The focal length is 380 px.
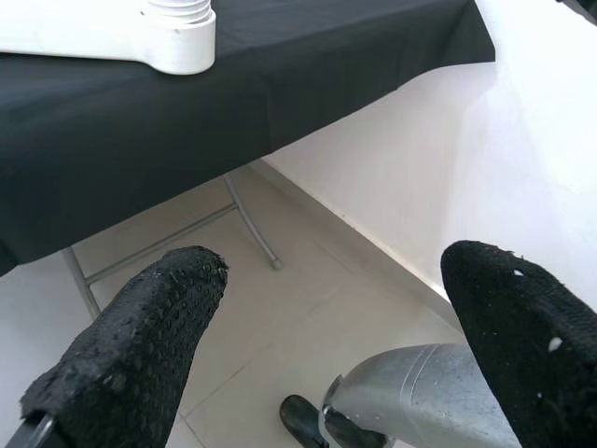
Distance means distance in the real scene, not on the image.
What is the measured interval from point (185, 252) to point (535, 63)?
0.726 m

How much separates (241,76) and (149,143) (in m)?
0.104

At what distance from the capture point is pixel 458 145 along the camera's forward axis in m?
0.805

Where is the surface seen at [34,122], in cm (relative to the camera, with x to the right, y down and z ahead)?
(-18.3, -6.8, 25.6)

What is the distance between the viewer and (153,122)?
29.8 cm

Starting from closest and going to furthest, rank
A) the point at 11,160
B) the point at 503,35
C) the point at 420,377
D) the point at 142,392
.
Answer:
the point at 142,392 < the point at 11,160 < the point at 420,377 < the point at 503,35

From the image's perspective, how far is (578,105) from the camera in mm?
612

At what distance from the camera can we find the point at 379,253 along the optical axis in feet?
3.784

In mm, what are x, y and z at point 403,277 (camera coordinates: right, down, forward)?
(301, 166, 1121)

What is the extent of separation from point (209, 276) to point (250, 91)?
297 mm

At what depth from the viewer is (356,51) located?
45.2 cm

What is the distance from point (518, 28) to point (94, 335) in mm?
754

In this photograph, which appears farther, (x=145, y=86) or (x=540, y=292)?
(x=145, y=86)

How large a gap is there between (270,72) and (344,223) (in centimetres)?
86.7

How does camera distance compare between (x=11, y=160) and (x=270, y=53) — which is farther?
(x=270, y=53)

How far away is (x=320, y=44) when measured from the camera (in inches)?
16.16

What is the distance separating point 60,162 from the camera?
0.869ft

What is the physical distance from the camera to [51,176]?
266 mm

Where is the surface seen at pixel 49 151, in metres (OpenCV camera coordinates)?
(-0.173, -0.048, 0.256)

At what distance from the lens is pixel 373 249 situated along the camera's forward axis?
3.813 ft

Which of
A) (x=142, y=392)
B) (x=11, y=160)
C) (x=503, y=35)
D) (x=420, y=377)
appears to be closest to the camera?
(x=142, y=392)

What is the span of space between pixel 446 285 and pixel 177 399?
0.073m

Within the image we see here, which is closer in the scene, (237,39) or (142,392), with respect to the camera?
(142,392)
